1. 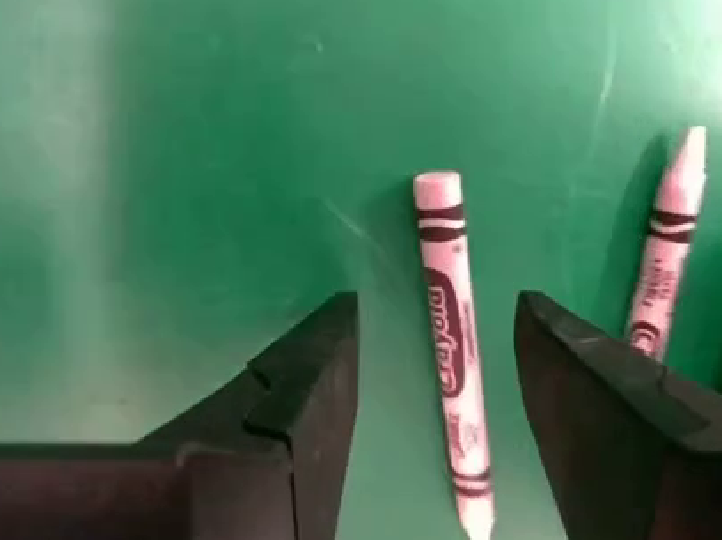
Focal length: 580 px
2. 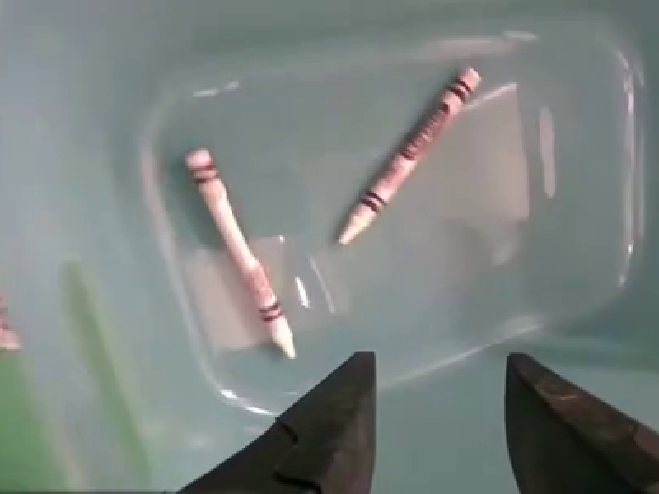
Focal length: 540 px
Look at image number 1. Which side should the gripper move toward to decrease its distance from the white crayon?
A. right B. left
A
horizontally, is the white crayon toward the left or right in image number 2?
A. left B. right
A
